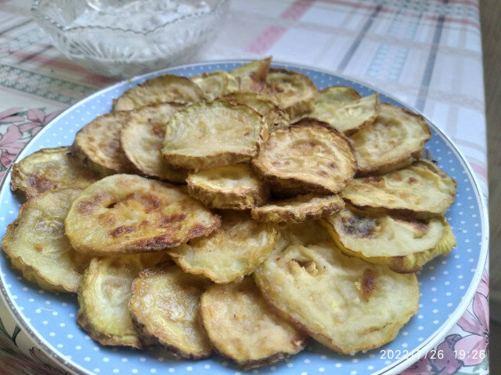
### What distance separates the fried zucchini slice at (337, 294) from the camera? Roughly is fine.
In camera coordinates, the fried zucchini slice at (337, 294) has a depth of 345 millimeters.

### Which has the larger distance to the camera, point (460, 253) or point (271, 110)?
Of point (460, 253) and point (271, 110), the one with the larger depth is point (271, 110).

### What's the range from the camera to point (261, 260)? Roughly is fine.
The depth of point (261, 260) is 347 millimeters.

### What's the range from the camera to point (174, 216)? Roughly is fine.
The estimated depth of point (174, 216) from the camera is 368 millimeters.

